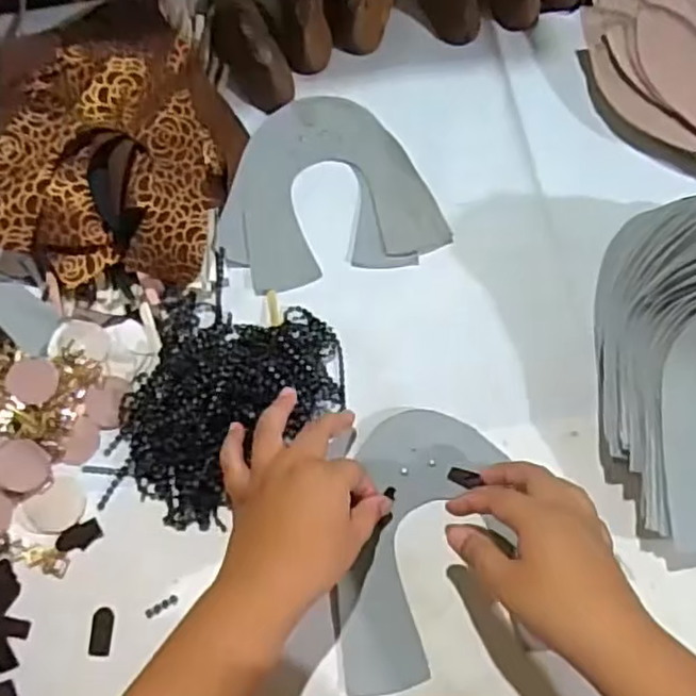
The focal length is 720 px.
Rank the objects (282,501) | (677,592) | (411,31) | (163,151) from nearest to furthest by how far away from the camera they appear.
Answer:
(282,501) → (677,592) → (163,151) → (411,31)

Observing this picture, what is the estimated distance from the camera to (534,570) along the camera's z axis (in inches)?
14.46

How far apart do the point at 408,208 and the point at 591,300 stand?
0.510 feet

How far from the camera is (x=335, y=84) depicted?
0.618m

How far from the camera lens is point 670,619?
1.435ft

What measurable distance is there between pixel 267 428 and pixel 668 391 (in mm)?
246

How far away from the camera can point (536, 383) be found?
50.4cm

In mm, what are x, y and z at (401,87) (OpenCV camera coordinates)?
(46, -222, 614)

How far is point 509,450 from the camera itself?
48.1 cm

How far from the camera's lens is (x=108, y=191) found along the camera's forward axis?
49.5cm

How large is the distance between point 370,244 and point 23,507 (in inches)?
12.09

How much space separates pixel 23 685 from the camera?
435 mm

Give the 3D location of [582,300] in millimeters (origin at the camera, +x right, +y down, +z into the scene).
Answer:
(171, -35, 524)

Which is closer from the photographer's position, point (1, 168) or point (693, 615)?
point (693, 615)

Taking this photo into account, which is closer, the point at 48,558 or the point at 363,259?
the point at 48,558

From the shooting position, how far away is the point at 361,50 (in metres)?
0.617

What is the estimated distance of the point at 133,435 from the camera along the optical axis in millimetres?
491

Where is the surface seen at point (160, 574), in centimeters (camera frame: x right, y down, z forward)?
(-12.0, 14.4, 45.8)

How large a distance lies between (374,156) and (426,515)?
29.0cm

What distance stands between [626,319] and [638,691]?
0.220 metres

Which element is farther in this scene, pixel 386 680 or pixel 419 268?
pixel 419 268

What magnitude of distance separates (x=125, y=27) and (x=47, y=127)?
0.453 ft

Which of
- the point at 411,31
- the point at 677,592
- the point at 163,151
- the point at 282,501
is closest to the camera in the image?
the point at 282,501
